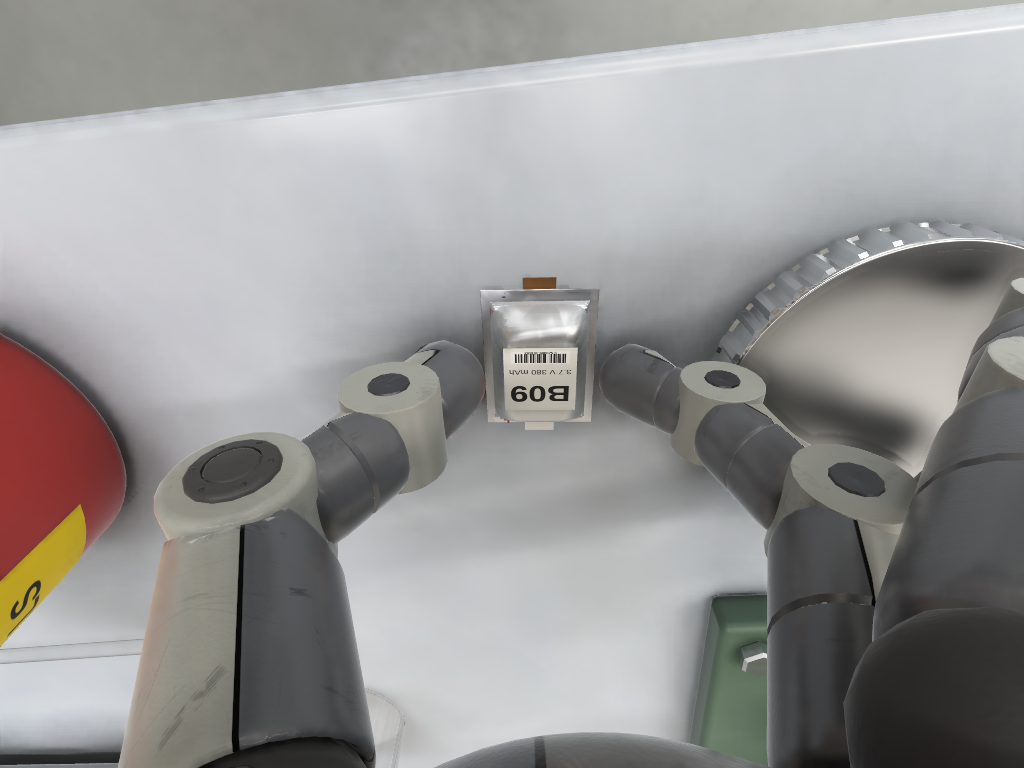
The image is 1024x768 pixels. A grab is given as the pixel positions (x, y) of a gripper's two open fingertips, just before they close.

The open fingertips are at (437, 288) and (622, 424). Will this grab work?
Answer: No

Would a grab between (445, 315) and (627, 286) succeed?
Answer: No

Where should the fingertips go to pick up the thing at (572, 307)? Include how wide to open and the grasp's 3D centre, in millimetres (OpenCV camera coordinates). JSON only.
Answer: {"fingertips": [[457, 361], [619, 361]], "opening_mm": 52, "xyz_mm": [8, -7, 165]}

